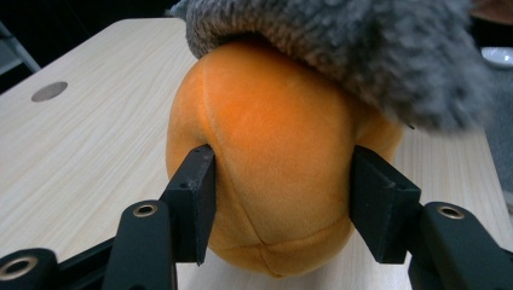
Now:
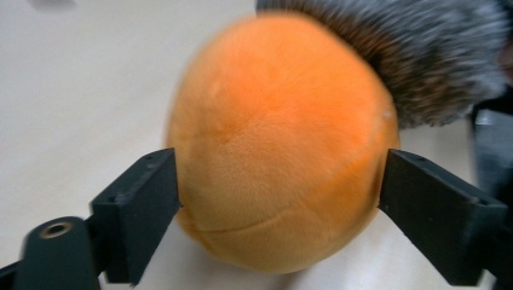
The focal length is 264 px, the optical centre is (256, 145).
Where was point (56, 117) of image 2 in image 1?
[61, 199]
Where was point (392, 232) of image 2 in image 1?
hidden
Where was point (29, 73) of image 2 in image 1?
[33, 161]
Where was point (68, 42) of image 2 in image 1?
[62, 121]
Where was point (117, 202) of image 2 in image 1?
on the gripper
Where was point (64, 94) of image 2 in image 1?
[65, 173]
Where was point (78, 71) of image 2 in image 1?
[74, 147]
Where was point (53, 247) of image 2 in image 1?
on the gripper
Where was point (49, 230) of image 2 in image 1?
on the gripper
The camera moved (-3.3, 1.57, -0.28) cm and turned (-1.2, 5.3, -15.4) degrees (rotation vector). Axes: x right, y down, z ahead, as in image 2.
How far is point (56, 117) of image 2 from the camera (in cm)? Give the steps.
Same point in image 1: (61, 199)
Lens distortion: small
Without the rotation = (61, 199) rotated by (1.2, -5.3, 15.4) degrees = (14, 136)
Disparity in x = 14 - 56 = -42 px
Pixels from centre = 14 - 256 = -242 px
Depth = (focal length * move right - pixels from centre * move ahead) / disparity = (264 * (-3.3) - (-242) * (-0.28)) / (-42) = (-871.2 - 67.76) / (-42) = -938.96 / (-42) = 22.4 cm
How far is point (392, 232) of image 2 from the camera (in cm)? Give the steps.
Same point in image 1: hidden, so can't triangulate
Depth by eye ~ 17.9 cm
